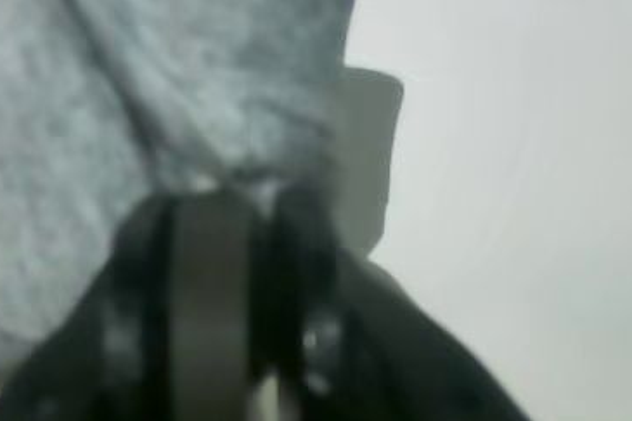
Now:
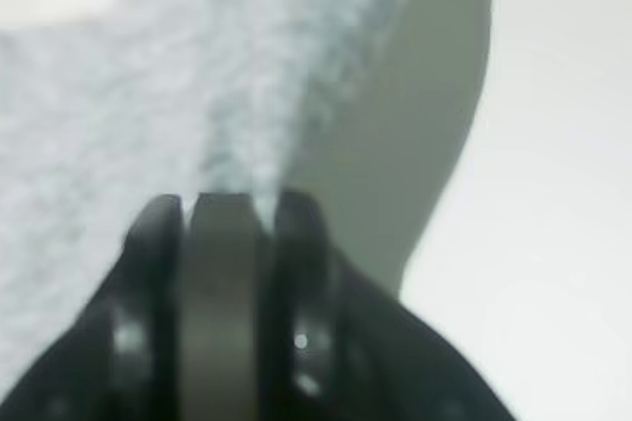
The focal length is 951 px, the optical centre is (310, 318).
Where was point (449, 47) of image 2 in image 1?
out of view
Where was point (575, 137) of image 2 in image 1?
out of view
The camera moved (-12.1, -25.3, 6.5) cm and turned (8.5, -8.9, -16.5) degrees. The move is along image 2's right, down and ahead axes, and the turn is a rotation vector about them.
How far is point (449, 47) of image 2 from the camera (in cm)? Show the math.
Same point in image 1: out of view, so can't triangulate
Depth by eye: about 16.6 cm
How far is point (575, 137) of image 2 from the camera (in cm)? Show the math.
Same point in image 1: out of view, so can't triangulate
Depth by eye: about 15.5 cm
